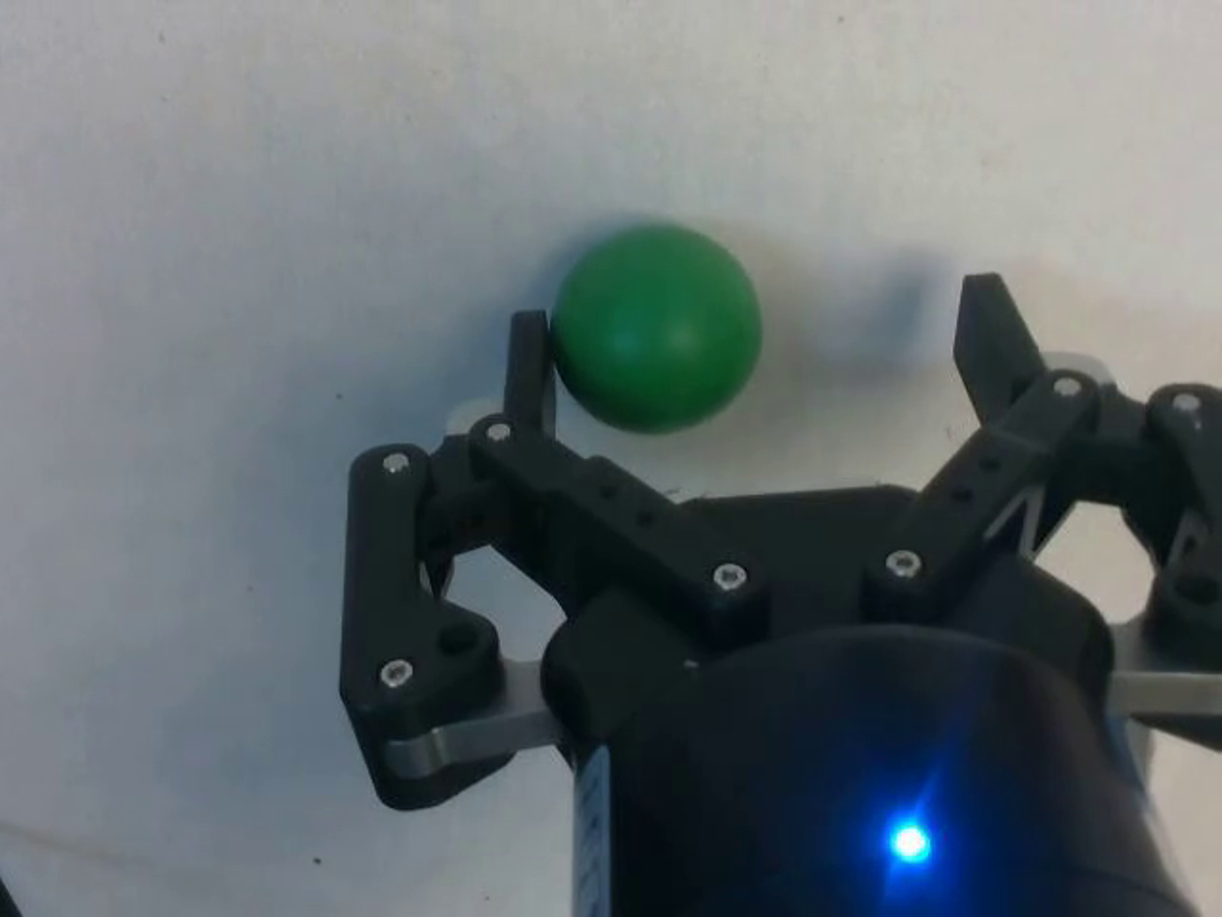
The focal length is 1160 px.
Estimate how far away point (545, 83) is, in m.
0.233
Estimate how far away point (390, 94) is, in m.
0.236
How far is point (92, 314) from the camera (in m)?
0.271
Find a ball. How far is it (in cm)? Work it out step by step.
Location: (655, 325)
Opposite edges: (581, 404), (731, 254)
Size in pixels = √((731 − 581)² + (404 − 254)²) = 212 px
True size ≈ 4.2 cm
Depth = focal length × true size ÷ size in pixels = 1160 × 4.2 ÷ 212 = 23.0 cm
